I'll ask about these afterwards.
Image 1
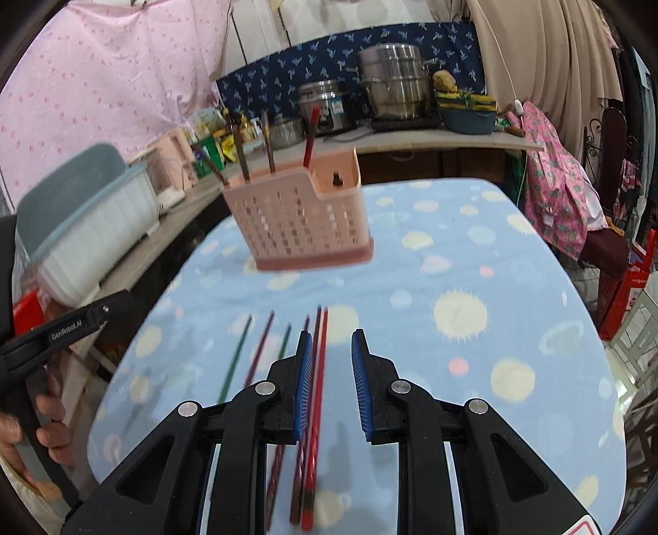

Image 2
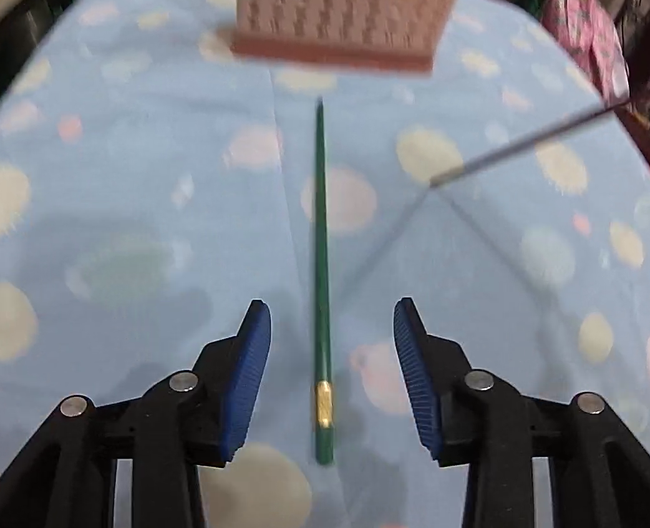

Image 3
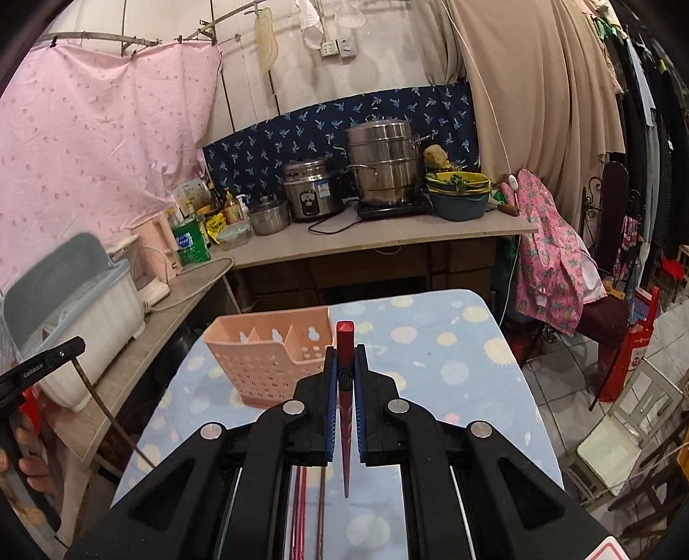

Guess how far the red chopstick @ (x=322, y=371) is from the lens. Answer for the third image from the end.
From where the picture was taken, the red chopstick @ (x=322, y=371) is about 0.241 metres away.
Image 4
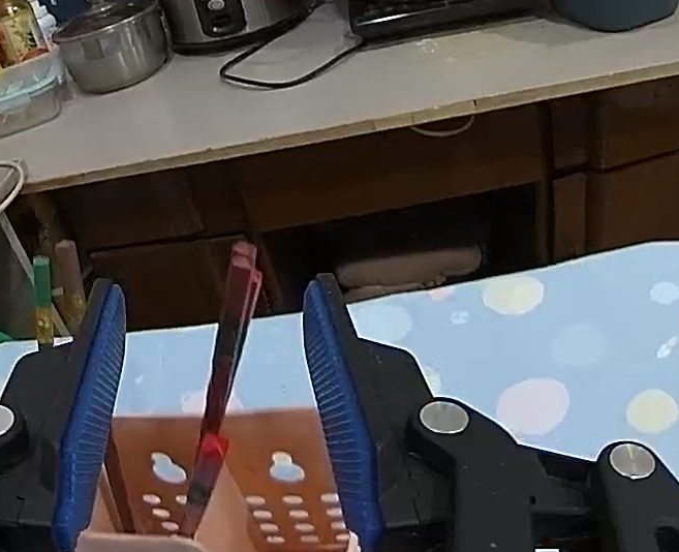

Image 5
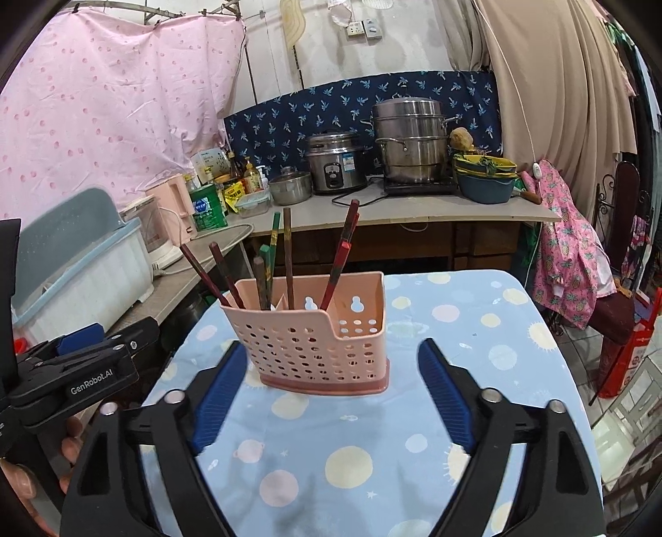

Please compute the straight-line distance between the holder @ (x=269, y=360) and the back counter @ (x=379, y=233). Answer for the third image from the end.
A straight line from the holder @ (x=269, y=360) to the back counter @ (x=379, y=233) would be 0.641 metres long.
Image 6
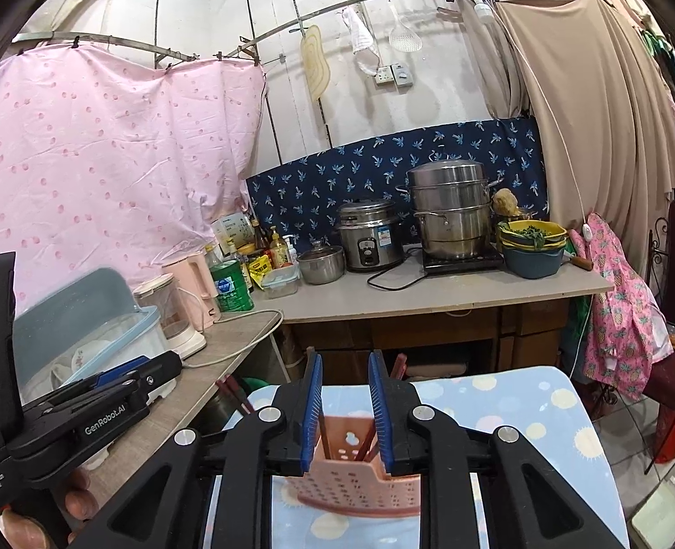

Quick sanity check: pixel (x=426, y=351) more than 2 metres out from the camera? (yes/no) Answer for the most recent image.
no
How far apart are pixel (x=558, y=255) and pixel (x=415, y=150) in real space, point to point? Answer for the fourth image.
A string stretched from pixel (x=558, y=255) to pixel (x=415, y=150) would measure 0.333 metres.
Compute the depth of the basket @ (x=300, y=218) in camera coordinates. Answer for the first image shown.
Along the camera's viewing axis, the basket @ (x=300, y=218) is 0.317 metres out.
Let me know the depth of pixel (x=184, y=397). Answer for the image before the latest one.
From the lens, pixel (x=184, y=397) is about 0.070 metres away.
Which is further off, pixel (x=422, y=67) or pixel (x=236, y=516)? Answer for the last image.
Between pixel (x=236, y=516) and pixel (x=422, y=67), the one that lies farther from the camera is pixel (x=422, y=67).
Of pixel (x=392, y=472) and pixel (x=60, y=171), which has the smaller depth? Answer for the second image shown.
Between pixel (x=392, y=472) and pixel (x=60, y=171), the lens is nearest to pixel (x=392, y=472).
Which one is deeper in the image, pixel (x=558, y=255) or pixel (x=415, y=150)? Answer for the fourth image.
In terms of distance to the camera, between pixel (x=415, y=150) and pixel (x=558, y=255) the larger belongs to pixel (x=558, y=255).
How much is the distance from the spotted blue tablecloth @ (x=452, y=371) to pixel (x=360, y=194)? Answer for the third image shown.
The straight-line distance between the spotted blue tablecloth @ (x=452, y=371) and pixel (x=360, y=194) is 0.804 metres.
